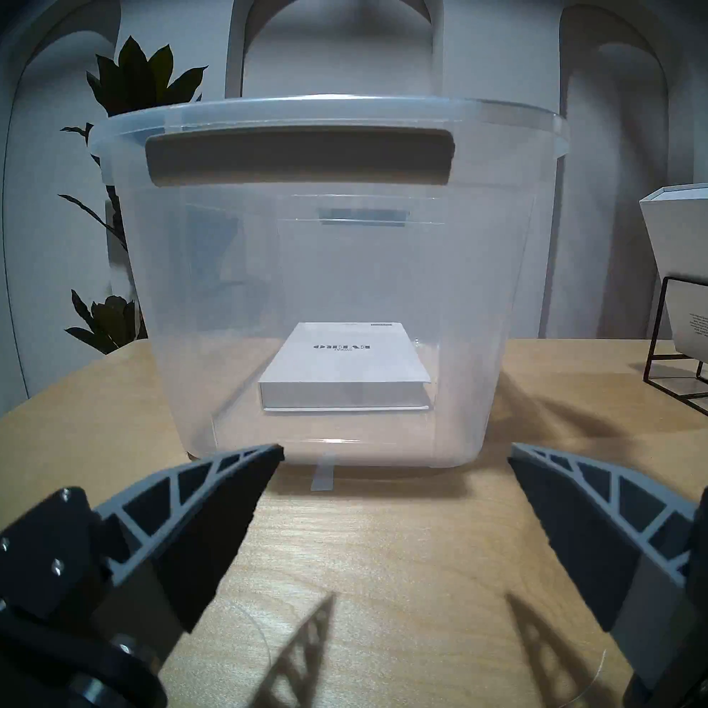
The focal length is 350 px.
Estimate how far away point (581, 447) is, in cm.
28.6
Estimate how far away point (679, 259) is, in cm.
36.3
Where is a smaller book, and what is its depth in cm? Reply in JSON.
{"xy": [355, 367], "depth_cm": 22.2}
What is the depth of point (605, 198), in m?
1.586
